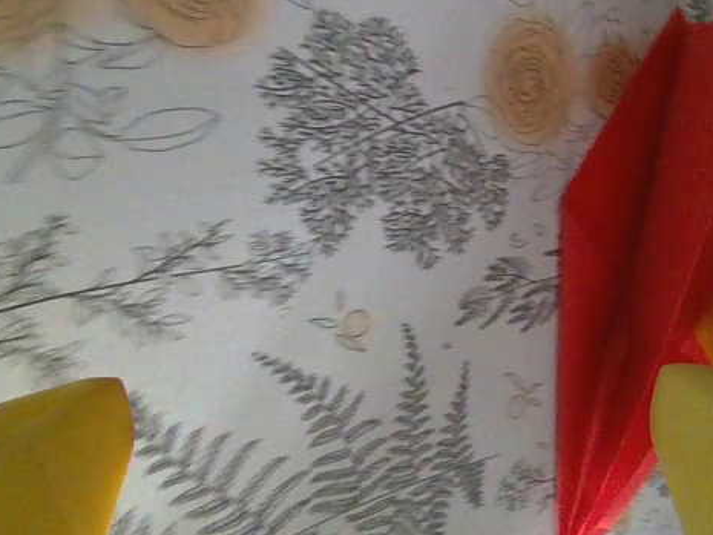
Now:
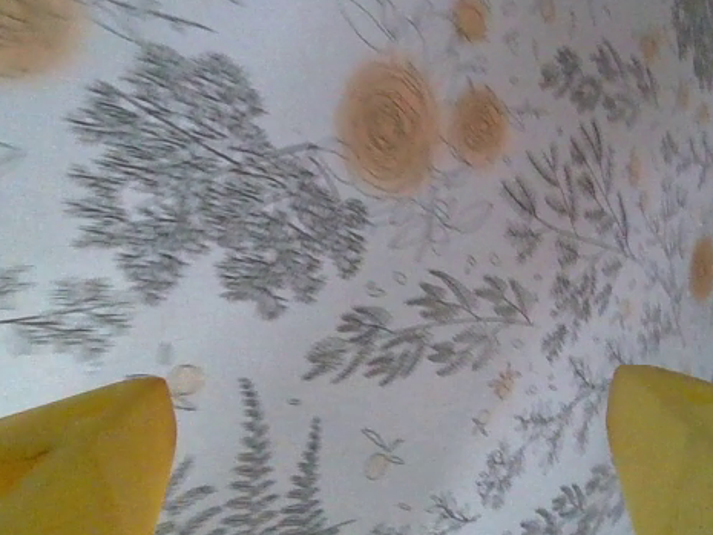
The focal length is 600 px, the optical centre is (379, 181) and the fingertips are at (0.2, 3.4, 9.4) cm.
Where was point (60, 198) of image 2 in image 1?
[252, 158]
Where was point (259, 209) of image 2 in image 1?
[416, 165]
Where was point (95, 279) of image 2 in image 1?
[282, 232]
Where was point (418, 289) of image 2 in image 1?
[555, 240]
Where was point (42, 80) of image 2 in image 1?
[234, 49]
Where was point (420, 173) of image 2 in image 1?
[558, 127]
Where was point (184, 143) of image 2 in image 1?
[352, 104]
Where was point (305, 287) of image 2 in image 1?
[456, 238]
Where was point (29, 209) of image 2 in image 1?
[229, 169]
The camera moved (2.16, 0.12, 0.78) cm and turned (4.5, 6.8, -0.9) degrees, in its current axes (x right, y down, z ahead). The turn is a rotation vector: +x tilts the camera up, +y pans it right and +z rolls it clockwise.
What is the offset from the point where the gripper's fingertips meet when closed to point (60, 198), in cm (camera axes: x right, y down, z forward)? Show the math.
In image 1: (252, 158)
Lens distortion: small
Corrected for the turn = (252, 158) rotated by (-4.5, -6.8, 0.9) degrees = (175, 203)
Shift in x = 175 − 60 = 115 px
Pixels from centre = 175 − 379 = -204 px
Depth = (focal length × move right − pixels from centre × move ahead) / shift = (600 × 2.16 − (-204) × 0.78) / 115 = (1296 − (-159.12)) / 115 = 1455.12 / 115 = 12.7 cm
Right of the camera = (x − centre x) × depth / focal length = (60 − 379) × 12.7 / 600 = -6.8 cm
Down from the camera = (y − centre y) × depth / focal length = (198 − 181) × 12.7 / 600 = 0.4 cm
Offset = (right, down, depth) − fingertips = (-6.8, 0.4, 12.7) − (0.2, 3.4, 9.4) = (-7.0, -3.0, 3.3) cm
Between the fingers? no
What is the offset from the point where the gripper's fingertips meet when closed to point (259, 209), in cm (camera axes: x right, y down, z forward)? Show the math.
In image 1: (416, 165)
Lens distortion: small
Corrected for the turn = (416, 165) rotated by (-4.5, -6.8, 0.9) degrees = (345, 212)
Shift in x = 345 − 259 = 86 px
Pixels from centre = 345 − 379 = -34 px
Depth = (focal length × move right − pixels from centre × move ahead) / shift = (600 × 2.16 − (-34) × 0.78) / 86 = (1296 − (-26.52)) / 86 = 1322.52 / 86 = 15.4 cm
Right of the camera = (x − centre x) × depth / focal length = (259 − 379) × 15.4 / 600 = -3.1 cm
Down from the camera = (y − centre y) × depth / focal length = (209 − 181) × 15.4 / 600 = 0.7 cm
Offset = (right, down, depth) − fingertips = (-3.1, 0.7, 15.4) − (0.2, 3.4, 9.4) = (-3.3, -2.7, 6.0) cm
Between the fingers? no
